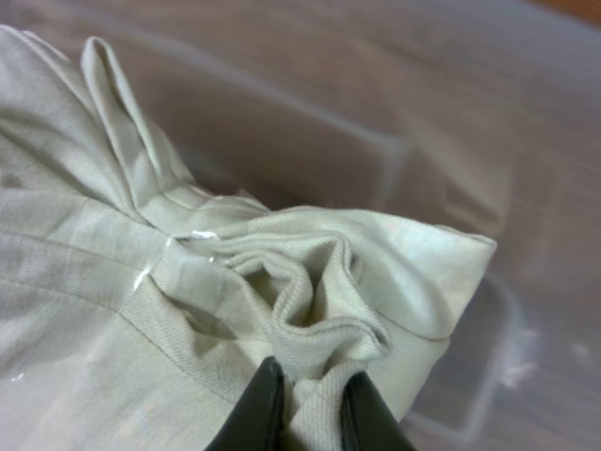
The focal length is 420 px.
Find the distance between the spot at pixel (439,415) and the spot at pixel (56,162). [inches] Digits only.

7.0

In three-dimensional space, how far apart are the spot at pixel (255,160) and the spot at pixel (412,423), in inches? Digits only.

5.4

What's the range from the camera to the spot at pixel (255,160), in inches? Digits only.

7.8

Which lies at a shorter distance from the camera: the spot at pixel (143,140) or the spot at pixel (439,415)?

spot at pixel (143,140)

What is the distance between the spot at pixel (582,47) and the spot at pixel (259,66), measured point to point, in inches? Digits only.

6.2

